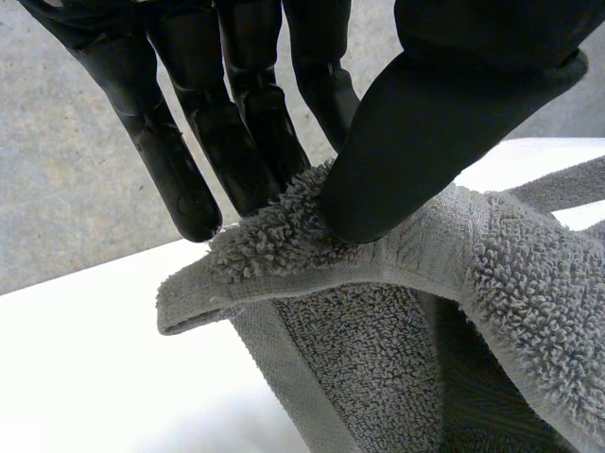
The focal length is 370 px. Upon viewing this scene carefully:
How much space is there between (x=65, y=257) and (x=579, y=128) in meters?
1.232

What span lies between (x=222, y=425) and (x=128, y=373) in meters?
0.112

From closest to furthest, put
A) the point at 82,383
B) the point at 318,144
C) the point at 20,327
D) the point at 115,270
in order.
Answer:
the point at 82,383, the point at 20,327, the point at 115,270, the point at 318,144

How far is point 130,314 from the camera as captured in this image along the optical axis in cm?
38.2

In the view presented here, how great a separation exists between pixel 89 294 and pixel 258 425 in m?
0.342

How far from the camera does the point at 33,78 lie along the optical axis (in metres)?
0.498

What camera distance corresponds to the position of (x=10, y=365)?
0.335 meters

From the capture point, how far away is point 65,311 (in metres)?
0.423

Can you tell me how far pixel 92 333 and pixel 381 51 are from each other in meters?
0.669

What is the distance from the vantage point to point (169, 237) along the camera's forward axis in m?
0.619

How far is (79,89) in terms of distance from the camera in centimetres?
52.2

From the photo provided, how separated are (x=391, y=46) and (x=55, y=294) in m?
0.707

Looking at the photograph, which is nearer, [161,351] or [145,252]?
[161,351]

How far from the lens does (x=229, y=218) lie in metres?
0.660

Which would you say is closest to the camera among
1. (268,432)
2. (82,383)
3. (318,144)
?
(268,432)

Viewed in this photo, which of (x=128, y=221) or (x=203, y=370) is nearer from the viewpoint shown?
(x=203, y=370)

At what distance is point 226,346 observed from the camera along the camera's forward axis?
0.978 ft

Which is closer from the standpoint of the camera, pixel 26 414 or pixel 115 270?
pixel 26 414

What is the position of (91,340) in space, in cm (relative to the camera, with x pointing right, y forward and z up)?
(-20.1, 34.8, -10.5)

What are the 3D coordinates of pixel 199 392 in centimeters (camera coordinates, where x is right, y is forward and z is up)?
(-7.1, 25.3, -11.2)

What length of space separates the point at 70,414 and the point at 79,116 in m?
0.429

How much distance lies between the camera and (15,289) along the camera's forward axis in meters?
0.541

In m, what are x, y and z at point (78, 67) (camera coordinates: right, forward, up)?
(-0.315, 0.516, 0.228)
